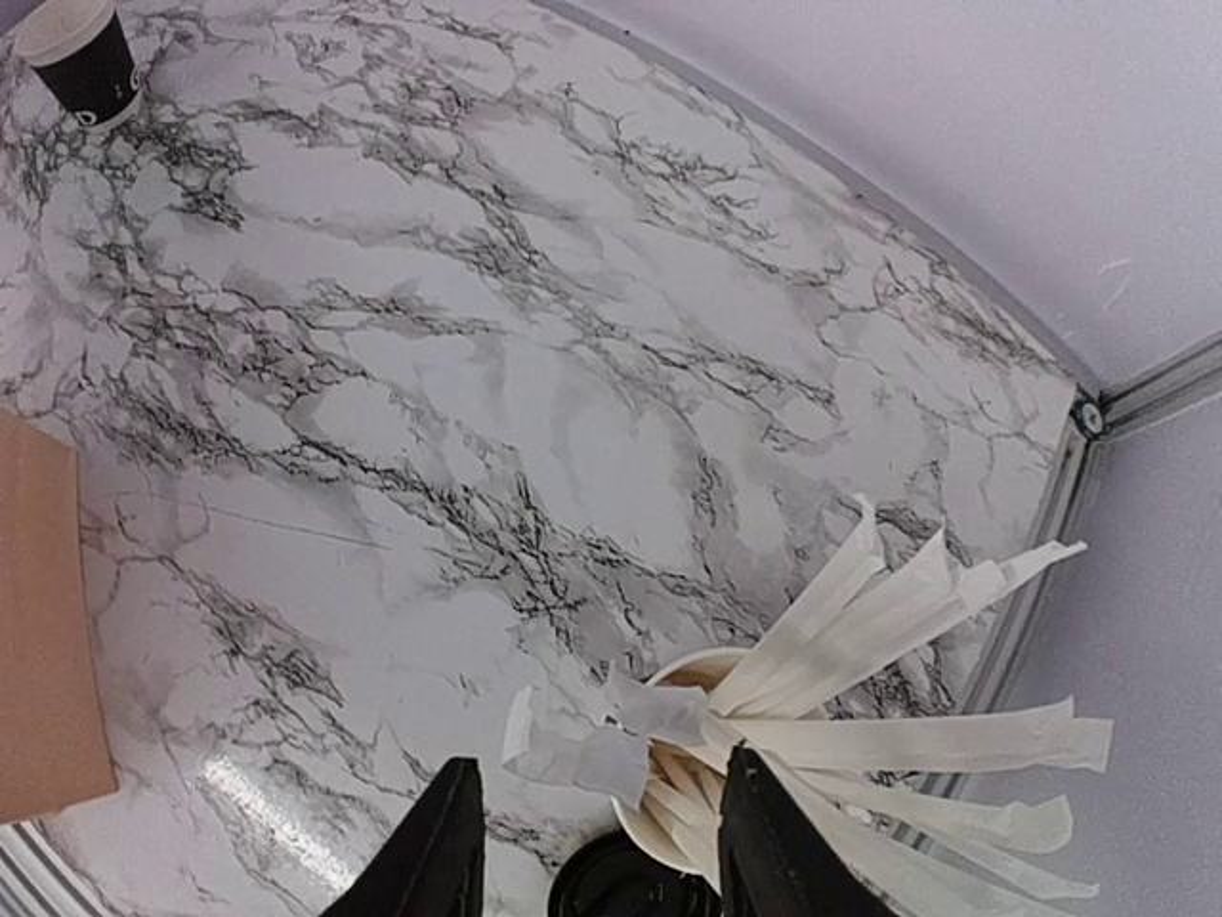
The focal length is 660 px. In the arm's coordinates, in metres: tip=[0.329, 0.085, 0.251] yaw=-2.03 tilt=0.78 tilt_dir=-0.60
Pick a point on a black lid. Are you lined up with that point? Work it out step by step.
Black lid: at (608, 879)
Spot straight below the gripper: (534, 701)
Error right in the picture ≈ 0.037 m
Error up in the picture ≈ -0.097 m
Picture right, in the arm's axes = (cos(yaw), sin(yaw)) = (cos(-2.03), sin(-2.03)) = (-0.443, -0.896)
Picture up, in the arm's axes = (-sin(yaw), cos(yaw)) = (0.896, -0.443)
Move = error right × picture right + error up × picture up = 0.037 × (-0.443, -0.896) + (-0.097) × (0.896, -0.443) = (-0.103, 0.010) m
Goal = tip + move = (0.329, 0.085) + (-0.103, 0.010) = (0.226, 0.095) m
Length of the move = √((-0.103)² + 0.010²) = 0.103 m
Lined up (within 0.02 m)? 0.103 ≥ 0.02, so no
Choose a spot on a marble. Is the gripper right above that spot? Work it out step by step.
Marble: at (472, 371)
Spot straight below the gripper: (534, 701)
Error right in the picture ≈ -0.038 m
Error up in the picture ≈ 0.181 m
Picture right, in the arm's axes = (cos(yaw), sin(yaw)) = (cos(-2.03), sin(-2.03)) = (-0.443, -0.896)
Picture up, in the arm's axes = (-sin(yaw), cos(yaw)) = (0.896, -0.443)
Move = error right × picture right + error up × picture up = -0.038 × (-0.443, -0.896) + 0.181 × (0.896, -0.443) = (0.179, -0.046) m
Goal = tip + move = (0.329, 0.085) + (0.179, -0.046) = (0.508, 0.039) m
Length of the move = √(0.179² + (-0.046)²) = 0.185 m
Lined up (within 0.02 m)? 0.185 ≥ 0.02, so no
